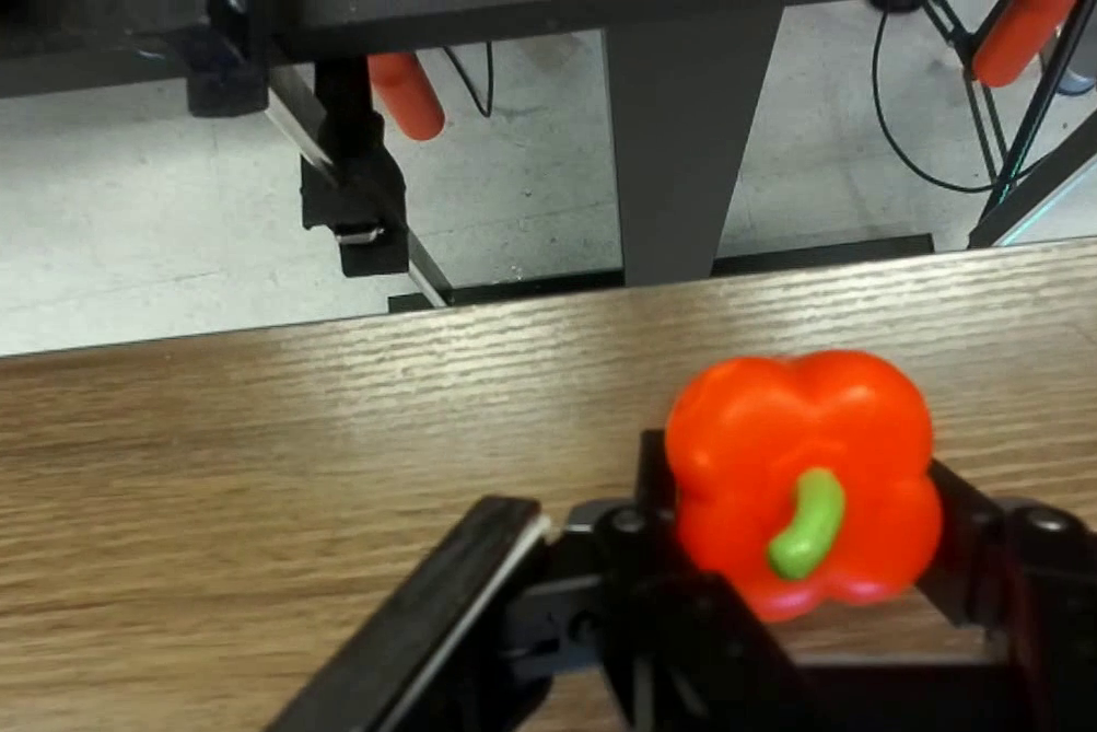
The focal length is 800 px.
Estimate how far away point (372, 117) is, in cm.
25.3
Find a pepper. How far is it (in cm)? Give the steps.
Position in the image: (796, 439)
Edge pixels: (678, 500), (929, 465)
Span in pixels = sqrt((929 - 678)^2 + (500 - 465)^2) = 253 px
Real span ≈ 4.4 cm
Distance from the camera = focal length * real span / span in pixels = 800 * 4.4 / 253 = 13.9 cm
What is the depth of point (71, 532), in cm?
19.5
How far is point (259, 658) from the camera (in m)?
0.190
